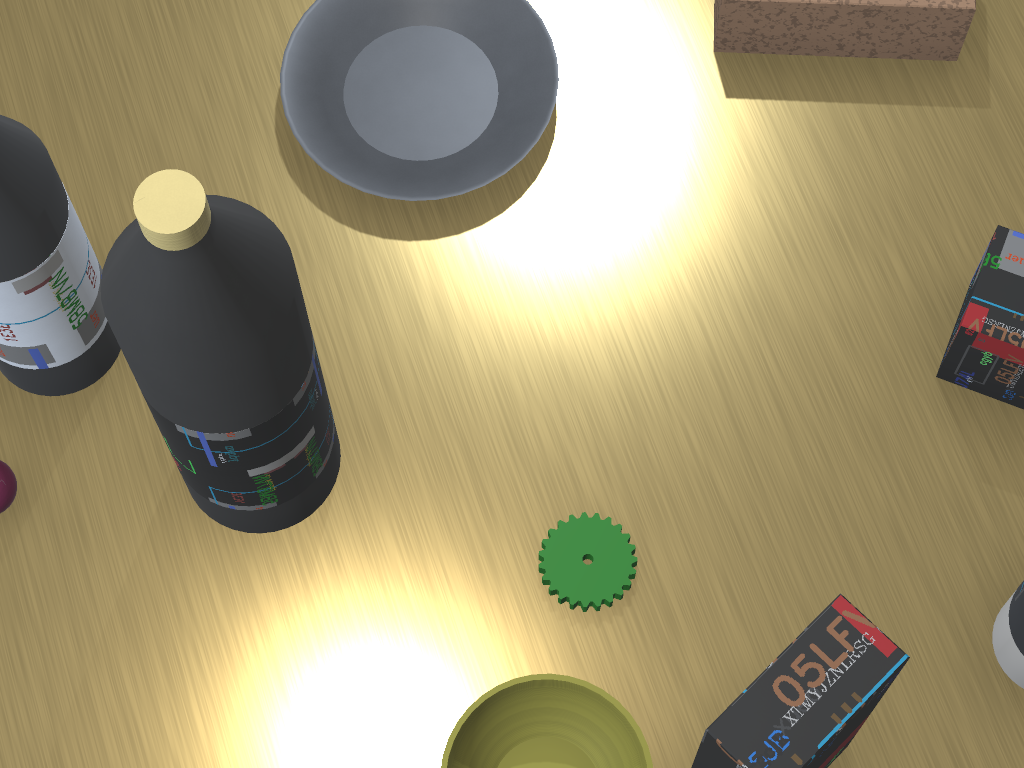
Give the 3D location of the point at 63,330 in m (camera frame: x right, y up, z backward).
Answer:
(-0.238, 0.028, -1.067)

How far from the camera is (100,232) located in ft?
3.852

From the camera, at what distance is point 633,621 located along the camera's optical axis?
1.084 meters

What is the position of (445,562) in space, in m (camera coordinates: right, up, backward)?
(-0.036, -0.097, -1.097)

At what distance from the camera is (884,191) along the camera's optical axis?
3.872 feet

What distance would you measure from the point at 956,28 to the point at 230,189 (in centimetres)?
43.6

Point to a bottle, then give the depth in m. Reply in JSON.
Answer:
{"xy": [223, 353], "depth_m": 0.885}

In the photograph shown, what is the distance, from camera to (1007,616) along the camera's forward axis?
104.5cm

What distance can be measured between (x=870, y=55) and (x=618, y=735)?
17.57 inches

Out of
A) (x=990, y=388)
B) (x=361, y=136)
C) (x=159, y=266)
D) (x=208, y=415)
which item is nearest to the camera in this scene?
(x=159, y=266)

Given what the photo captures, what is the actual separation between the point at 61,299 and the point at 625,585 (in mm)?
334

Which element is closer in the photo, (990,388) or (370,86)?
(990,388)

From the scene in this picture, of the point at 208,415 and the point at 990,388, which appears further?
the point at 990,388

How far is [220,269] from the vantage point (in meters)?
0.861

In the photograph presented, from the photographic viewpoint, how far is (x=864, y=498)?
1109 millimetres

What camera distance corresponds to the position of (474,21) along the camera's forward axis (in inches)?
47.86

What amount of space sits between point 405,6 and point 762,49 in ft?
0.713

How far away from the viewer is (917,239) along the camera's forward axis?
1.168m
